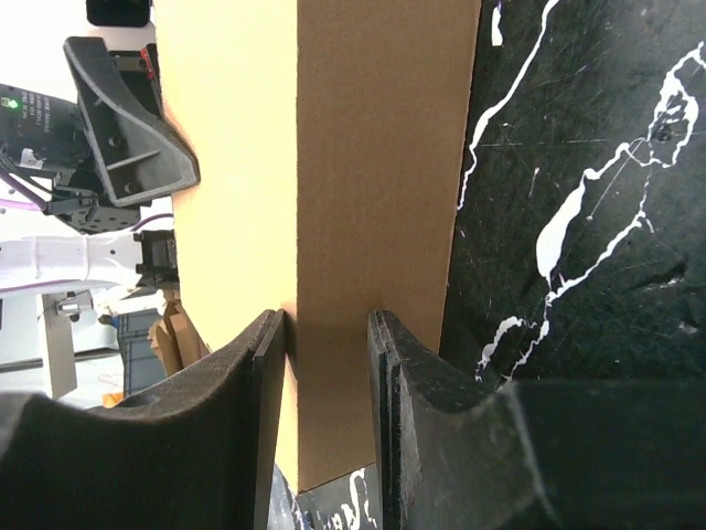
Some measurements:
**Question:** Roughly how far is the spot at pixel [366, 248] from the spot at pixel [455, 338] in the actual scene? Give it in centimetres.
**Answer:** 5.1

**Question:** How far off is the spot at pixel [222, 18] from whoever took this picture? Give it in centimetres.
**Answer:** 16.1

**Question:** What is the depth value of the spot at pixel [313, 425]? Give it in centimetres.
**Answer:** 14.7

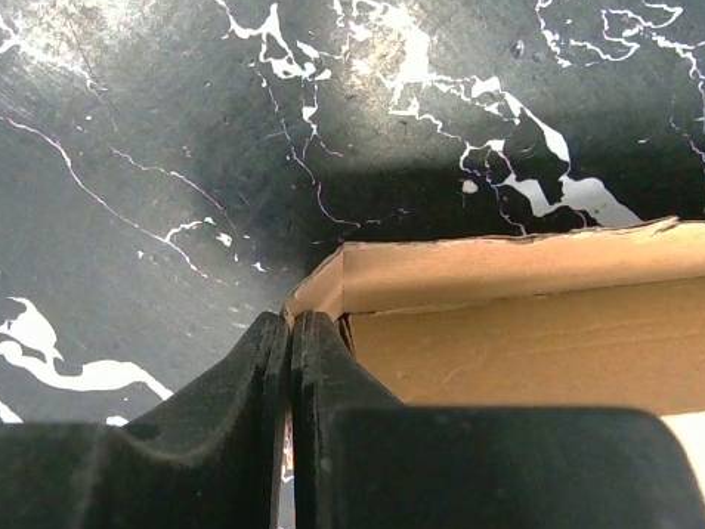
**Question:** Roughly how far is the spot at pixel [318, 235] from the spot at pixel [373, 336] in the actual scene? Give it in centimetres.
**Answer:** 3.8

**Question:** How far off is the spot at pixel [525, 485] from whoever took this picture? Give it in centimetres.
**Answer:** 3.1

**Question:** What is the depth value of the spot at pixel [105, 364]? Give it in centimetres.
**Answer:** 18.5

